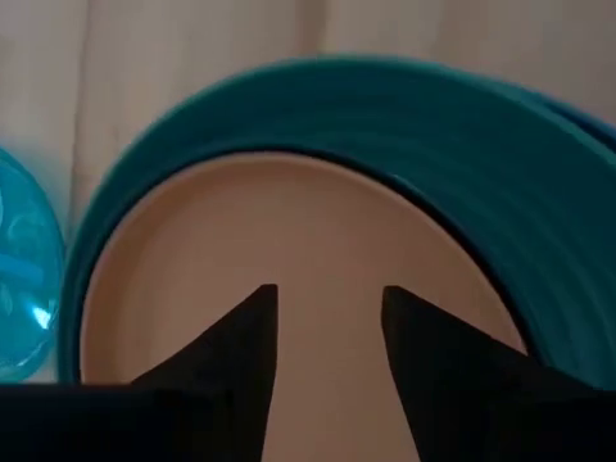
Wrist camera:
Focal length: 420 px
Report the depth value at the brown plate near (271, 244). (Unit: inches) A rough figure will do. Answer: 7
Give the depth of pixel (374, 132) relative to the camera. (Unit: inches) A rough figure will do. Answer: 6
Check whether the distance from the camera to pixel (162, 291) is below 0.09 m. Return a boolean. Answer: false
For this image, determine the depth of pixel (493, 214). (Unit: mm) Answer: 144
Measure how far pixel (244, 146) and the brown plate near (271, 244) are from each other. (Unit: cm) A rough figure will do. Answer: 4
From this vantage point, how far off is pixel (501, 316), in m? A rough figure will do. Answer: 0.15
